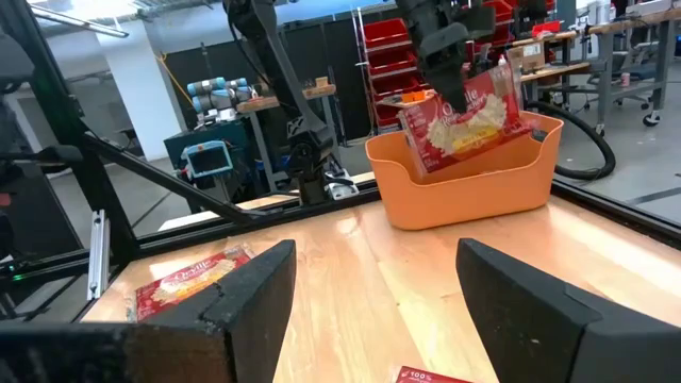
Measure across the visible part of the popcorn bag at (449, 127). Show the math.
Actual size ≈ 16.0 cm
Opposite edges: (410, 145), (516, 97)
Size in pixels = √((516 − 410)² + (145 − 97)²) = 116 px
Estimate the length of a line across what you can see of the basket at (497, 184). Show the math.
Actual size ≈ 24.2 cm
Opposite edges: (378, 185), (557, 157)
Size in pixels = √((557 − 378)² + (185 − 157)²) = 181 px
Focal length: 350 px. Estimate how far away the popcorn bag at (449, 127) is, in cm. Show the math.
Depth = focal length × actual size ÷ size in pixels = 350 × 16.0 ÷ 116 = 48.3 cm
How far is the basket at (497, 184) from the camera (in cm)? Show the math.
Depth = focal length × actual size ÷ size in pixels = 350 × 24.2 ÷ 181 = 46.8 cm
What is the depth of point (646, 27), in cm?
306.2
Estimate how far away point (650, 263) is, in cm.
34.5
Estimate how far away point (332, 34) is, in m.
3.89
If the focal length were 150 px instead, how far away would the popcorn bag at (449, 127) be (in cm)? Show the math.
Depth = focal length × actual size ÷ size in pixels = 150 × 16.0 ÷ 116 = 20.7 cm
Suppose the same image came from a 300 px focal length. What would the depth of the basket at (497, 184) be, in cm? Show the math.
Depth = focal length × actual size ÷ size in pixels = 300 × 24.2 ÷ 181 = 40.1 cm
